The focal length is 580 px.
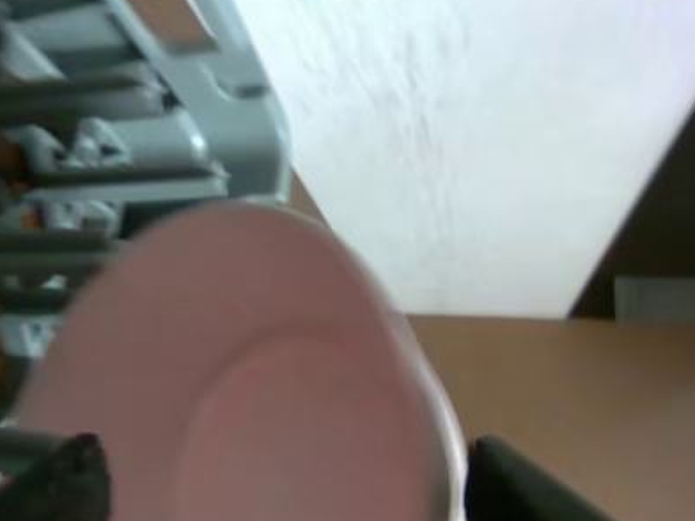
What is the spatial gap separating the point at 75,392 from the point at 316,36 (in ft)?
1.19

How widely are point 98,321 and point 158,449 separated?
31 mm

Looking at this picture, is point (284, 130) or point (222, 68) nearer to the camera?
point (222, 68)

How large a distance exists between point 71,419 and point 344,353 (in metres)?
0.06

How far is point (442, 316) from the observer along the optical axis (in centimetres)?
123.4

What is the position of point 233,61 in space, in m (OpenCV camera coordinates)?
(-0.048, -0.083, 0.237)

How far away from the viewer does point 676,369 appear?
114.4cm

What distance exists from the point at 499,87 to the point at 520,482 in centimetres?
44.9

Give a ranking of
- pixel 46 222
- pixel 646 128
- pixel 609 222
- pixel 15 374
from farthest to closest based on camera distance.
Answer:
pixel 609 222 → pixel 646 128 → pixel 46 222 → pixel 15 374

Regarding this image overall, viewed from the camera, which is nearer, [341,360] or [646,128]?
[341,360]

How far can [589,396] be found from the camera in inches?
45.10

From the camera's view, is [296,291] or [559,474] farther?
[559,474]

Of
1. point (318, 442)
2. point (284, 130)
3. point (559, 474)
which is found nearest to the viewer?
point (318, 442)

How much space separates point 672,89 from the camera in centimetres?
48.9

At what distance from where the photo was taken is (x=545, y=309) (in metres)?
1.16

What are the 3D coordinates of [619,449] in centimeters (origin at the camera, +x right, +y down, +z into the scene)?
(49.0, 34.5, 110.7)

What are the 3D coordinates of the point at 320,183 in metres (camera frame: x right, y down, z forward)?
(-0.034, -0.088, 0.661)

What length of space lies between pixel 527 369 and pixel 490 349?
0.255 feet

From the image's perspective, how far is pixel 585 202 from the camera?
2.269 feet

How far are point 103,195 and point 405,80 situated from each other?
1.014 ft

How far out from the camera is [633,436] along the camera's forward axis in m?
1.11

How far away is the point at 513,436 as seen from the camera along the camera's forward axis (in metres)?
1.14

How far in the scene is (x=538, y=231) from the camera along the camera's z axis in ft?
2.55
